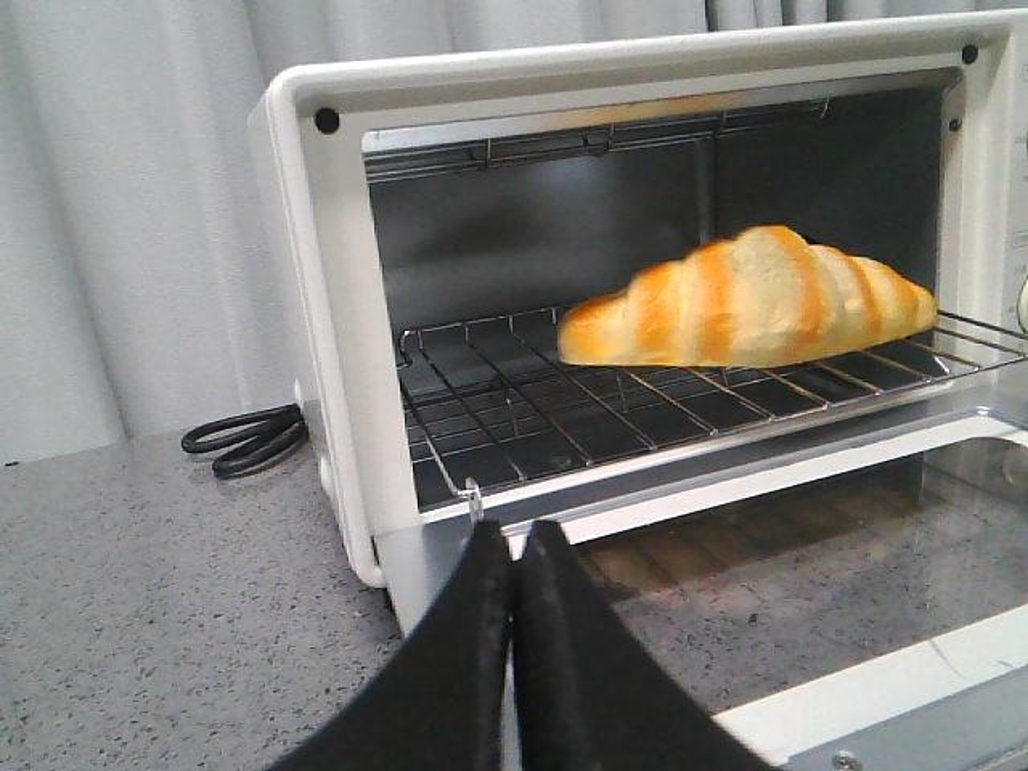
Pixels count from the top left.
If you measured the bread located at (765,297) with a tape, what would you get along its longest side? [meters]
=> 0.137m
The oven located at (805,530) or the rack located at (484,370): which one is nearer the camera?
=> The oven
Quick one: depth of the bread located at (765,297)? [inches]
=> 12.0in
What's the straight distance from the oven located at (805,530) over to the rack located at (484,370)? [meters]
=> 0.268m
